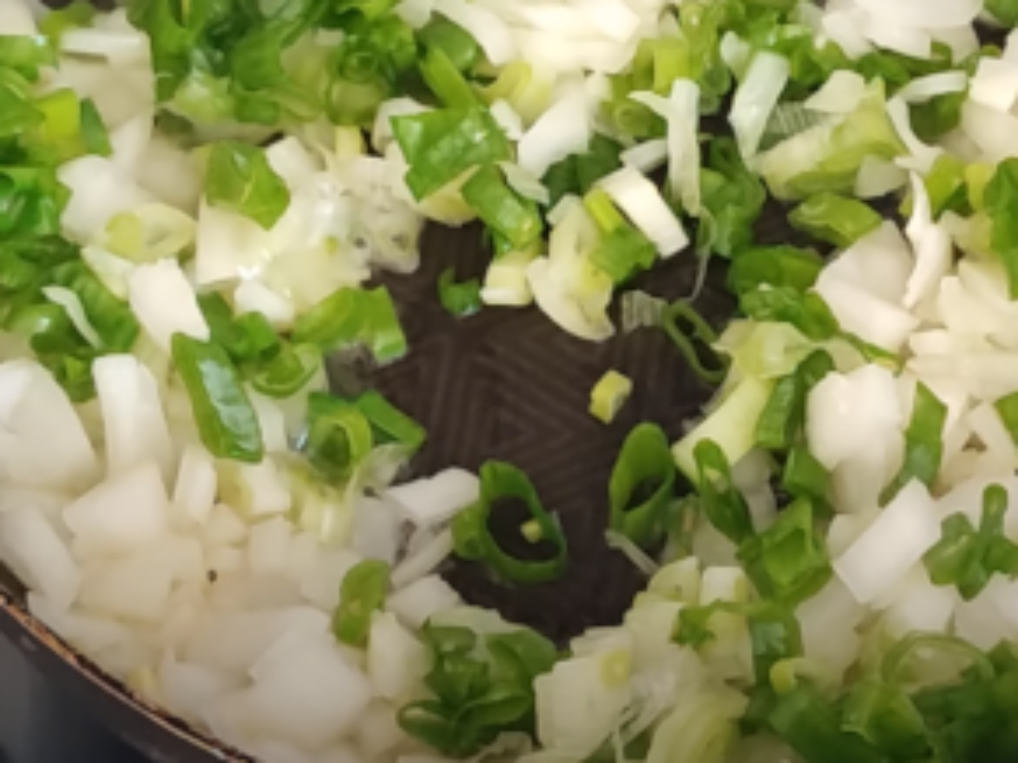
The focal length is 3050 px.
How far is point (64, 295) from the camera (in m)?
0.430
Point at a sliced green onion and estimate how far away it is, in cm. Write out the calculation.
Pixel: (477, 687)
Edges: (411, 736), (540, 635)
Apparent size = √((540 - 411)² + (736 - 635)²) = 164 px
True size ≈ 2.2 cm
Depth = focal length × true size / apparent size = 3050 × 2.2 / 164 = 40.9 cm
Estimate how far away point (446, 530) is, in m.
0.430
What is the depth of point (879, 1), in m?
0.472
